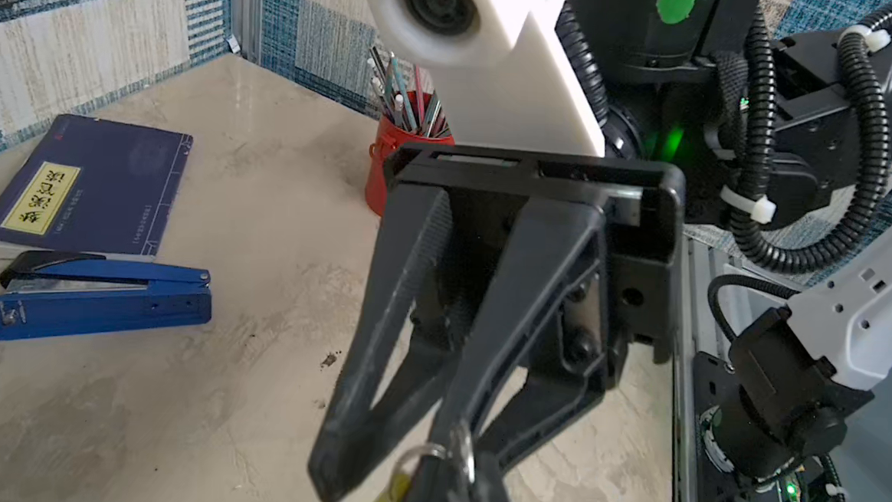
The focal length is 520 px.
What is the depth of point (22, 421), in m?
0.349
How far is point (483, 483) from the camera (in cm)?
8.6
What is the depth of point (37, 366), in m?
0.378
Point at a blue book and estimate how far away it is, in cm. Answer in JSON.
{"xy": [90, 196], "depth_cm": 49.2}
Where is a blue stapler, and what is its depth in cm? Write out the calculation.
Location: (69, 292)
Edges: (87, 253), (92, 333)
Span in the image = √((92 − 87)² + (333 − 253)²) = 80 px
Actual span ≈ 6.1 cm
Depth = focal length × actual span / span in the image = 520 × 6.1 / 80 = 39.6 cm
